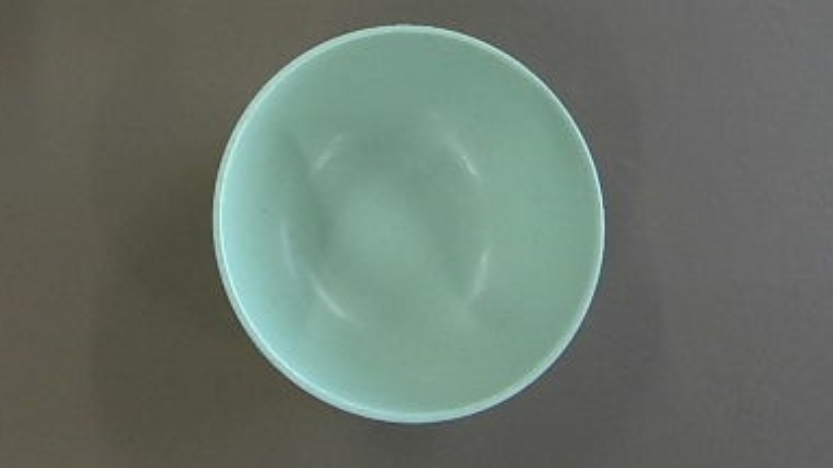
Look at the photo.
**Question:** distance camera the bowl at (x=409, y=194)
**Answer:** Roughly 39.9 cm from the viewpoint.

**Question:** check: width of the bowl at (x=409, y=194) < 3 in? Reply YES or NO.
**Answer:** NO

